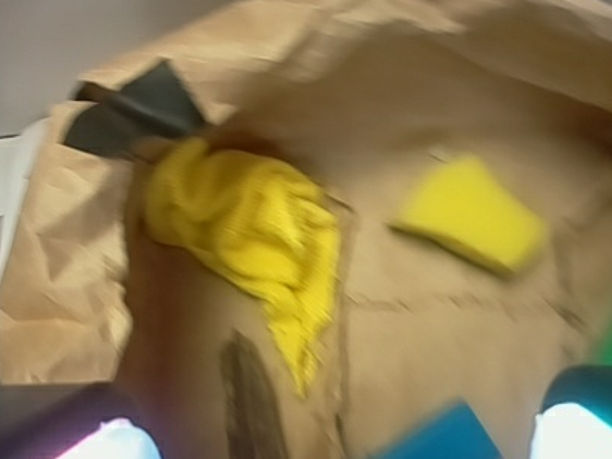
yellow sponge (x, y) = x=475, y=214
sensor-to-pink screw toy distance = Not in view
